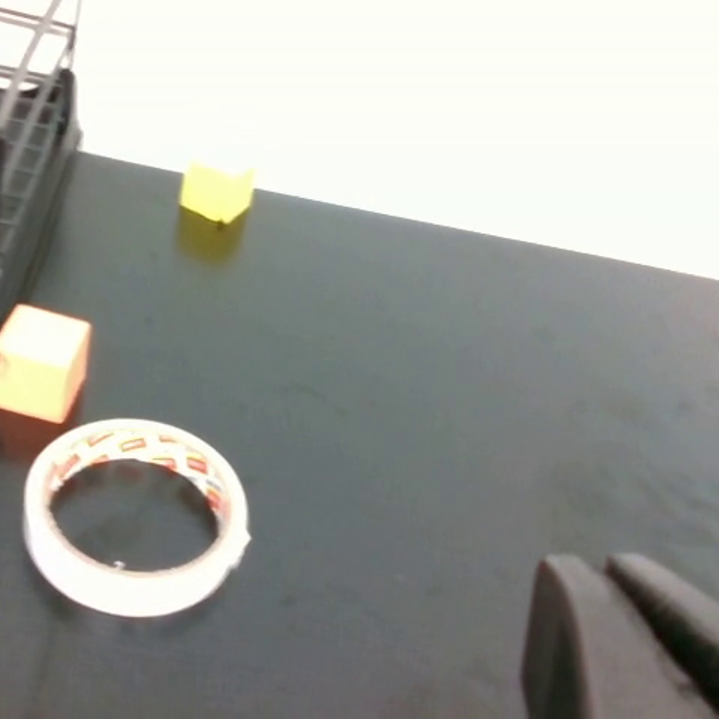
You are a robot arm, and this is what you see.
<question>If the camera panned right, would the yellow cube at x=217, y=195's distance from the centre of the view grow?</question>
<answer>yes</answer>
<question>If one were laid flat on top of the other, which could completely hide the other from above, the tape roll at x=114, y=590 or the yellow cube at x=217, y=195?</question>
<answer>the tape roll</answer>
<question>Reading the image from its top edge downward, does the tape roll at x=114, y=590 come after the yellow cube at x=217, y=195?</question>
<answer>yes</answer>
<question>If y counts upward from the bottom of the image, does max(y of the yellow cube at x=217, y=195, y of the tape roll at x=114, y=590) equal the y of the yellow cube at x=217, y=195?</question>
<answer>yes</answer>
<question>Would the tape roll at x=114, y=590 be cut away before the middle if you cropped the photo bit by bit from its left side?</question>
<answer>yes</answer>
